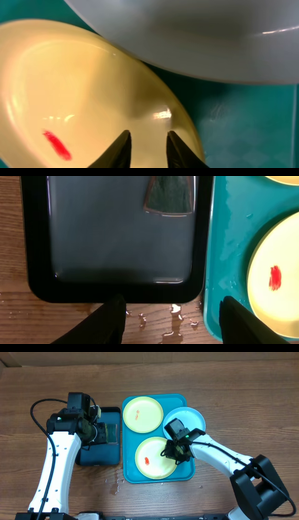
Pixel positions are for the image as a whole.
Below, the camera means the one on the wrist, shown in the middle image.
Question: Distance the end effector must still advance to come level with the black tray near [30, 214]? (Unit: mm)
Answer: 119

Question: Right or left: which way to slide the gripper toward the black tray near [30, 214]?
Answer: left

